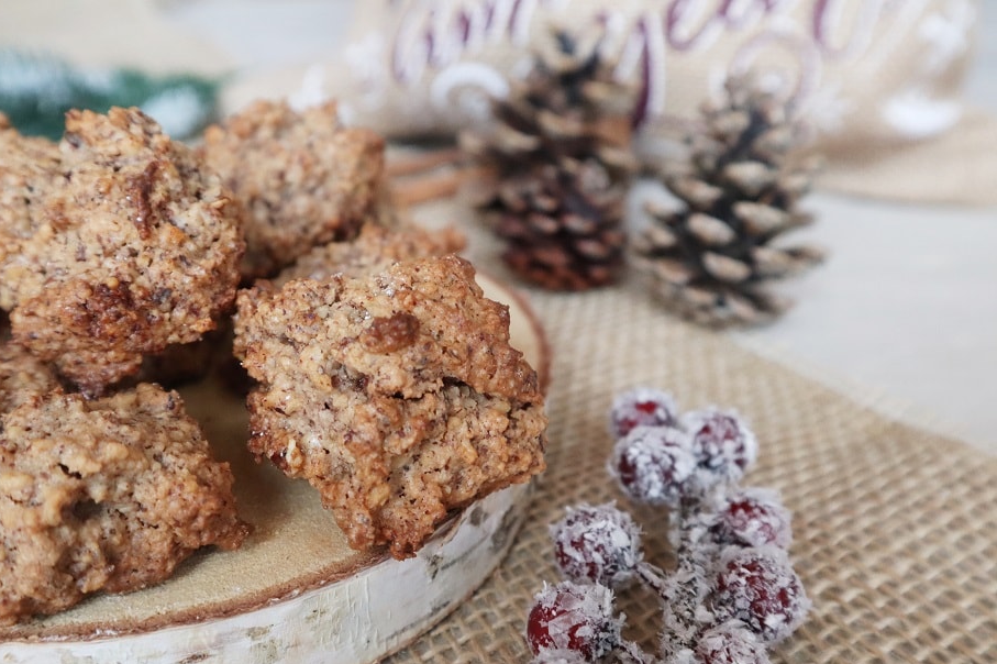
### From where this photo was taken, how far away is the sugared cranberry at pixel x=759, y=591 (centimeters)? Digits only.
18

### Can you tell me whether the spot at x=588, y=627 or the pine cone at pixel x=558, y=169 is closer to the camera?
spot at x=588, y=627

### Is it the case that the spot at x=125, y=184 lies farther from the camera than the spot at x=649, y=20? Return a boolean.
False

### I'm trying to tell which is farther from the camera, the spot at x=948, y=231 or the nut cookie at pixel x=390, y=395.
spot at x=948, y=231

